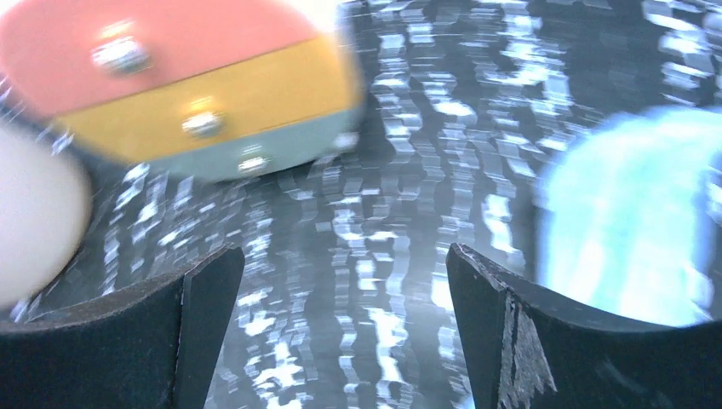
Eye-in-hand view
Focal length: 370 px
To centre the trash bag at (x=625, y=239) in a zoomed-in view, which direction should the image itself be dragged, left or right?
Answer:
Left.
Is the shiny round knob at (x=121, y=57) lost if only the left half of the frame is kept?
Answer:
No.
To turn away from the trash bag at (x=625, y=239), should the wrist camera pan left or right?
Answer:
Left.
